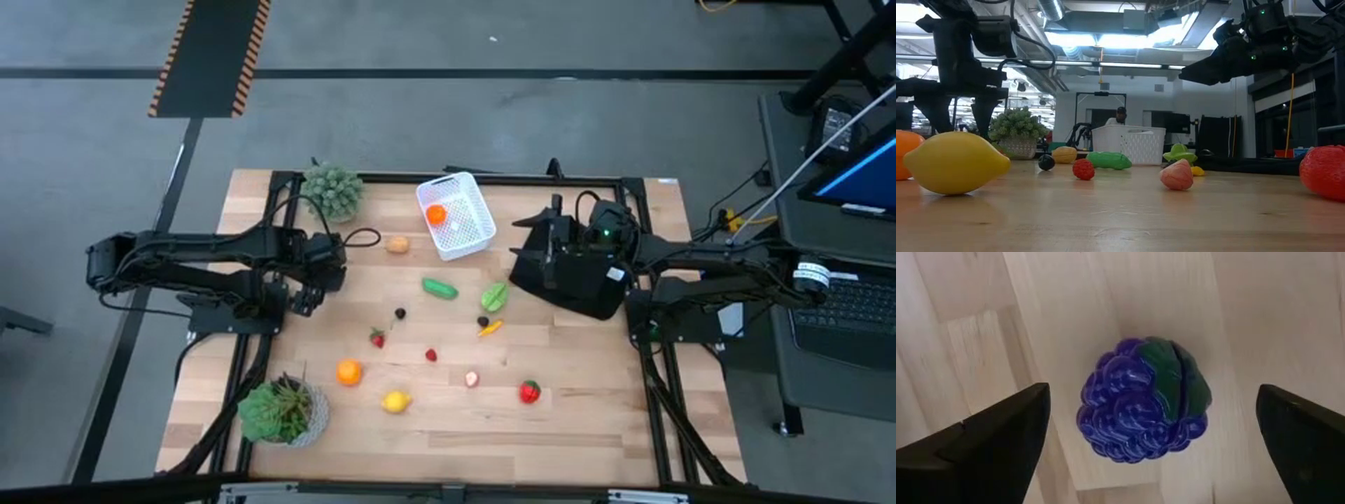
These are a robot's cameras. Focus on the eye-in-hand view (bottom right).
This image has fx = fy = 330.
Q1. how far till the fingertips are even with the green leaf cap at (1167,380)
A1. Around 0.006 m

